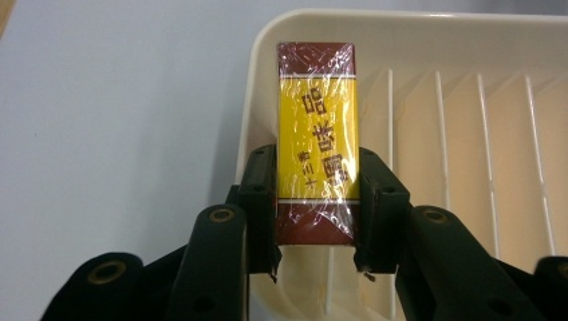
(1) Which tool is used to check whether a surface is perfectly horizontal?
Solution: A spirit level
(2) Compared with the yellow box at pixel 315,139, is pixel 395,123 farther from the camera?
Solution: Yep
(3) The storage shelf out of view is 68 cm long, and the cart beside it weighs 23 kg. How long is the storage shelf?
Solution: The storage shelf is 68 cm long.
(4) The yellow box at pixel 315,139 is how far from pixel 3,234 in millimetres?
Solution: 260 millimeters
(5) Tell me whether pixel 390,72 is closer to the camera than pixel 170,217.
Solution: Yep
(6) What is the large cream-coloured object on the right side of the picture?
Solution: It is a tray with raised ridges across its base.
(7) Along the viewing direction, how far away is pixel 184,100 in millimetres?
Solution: 230 millimeters
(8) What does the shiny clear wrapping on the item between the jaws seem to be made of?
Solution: Thin clear plastic film
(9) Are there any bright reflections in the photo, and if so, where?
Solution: Yes, there are bright glints on the shiny wrapping of the item being held.
